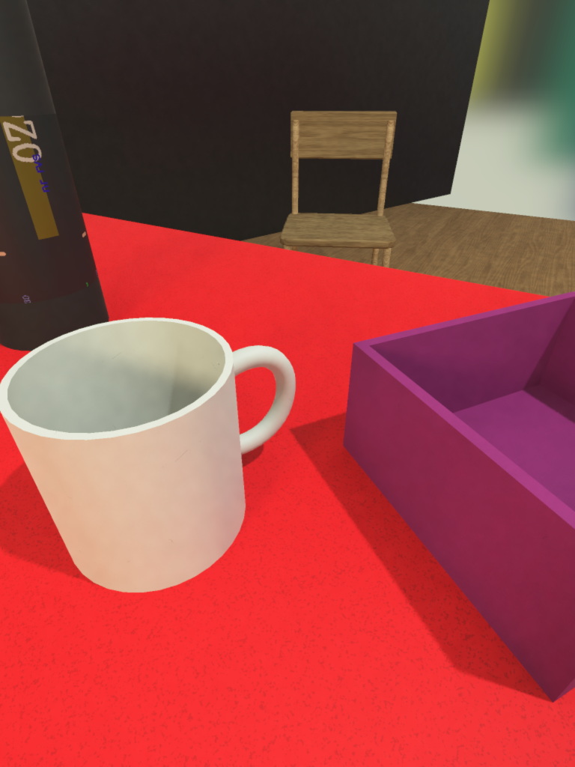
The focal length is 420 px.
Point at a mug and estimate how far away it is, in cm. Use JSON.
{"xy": [150, 473], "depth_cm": 13.8}
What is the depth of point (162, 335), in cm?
19.4
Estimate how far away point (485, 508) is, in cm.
14.8
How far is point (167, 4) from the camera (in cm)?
223.3
